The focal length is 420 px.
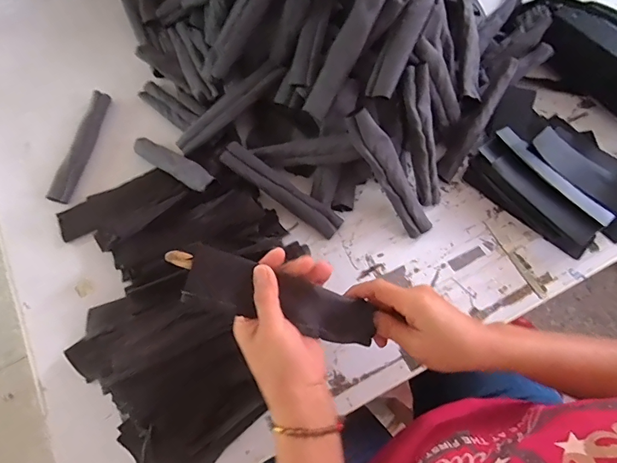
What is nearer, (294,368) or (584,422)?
(584,422)

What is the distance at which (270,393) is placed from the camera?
365 millimetres

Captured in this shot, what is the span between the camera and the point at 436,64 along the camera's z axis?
547 millimetres

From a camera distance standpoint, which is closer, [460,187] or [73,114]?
[460,187]

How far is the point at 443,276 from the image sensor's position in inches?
22.27

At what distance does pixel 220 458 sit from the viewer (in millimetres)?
499

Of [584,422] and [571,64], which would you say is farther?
[571,64]

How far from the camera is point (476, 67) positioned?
607 millimetres

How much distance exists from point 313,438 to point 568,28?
0.693 m

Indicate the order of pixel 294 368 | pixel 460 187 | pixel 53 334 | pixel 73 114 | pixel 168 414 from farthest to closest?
pixel 73 114
pixel 460 187
pixel 53 334
pixel 168 414
pixel 294 368

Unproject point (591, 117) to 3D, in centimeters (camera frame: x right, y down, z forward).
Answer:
(43.9, -17.7, 65.3)

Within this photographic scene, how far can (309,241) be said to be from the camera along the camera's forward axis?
589mm

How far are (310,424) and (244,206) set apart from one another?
12.36 inches

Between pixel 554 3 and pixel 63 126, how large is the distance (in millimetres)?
806

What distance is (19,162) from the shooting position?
0.646 meters

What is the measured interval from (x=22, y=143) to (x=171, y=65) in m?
0.264

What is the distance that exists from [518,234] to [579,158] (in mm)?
137

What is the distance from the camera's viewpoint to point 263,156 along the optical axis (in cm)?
58.8

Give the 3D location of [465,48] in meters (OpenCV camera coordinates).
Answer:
(0.226, -0.263, 0.605)

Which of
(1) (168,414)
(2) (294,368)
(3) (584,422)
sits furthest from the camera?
(1) (168,414)

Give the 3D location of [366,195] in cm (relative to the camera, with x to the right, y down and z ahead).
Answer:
(8.5, -5.2, 61.1)

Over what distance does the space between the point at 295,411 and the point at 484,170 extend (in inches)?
16.27

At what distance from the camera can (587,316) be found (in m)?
1.282
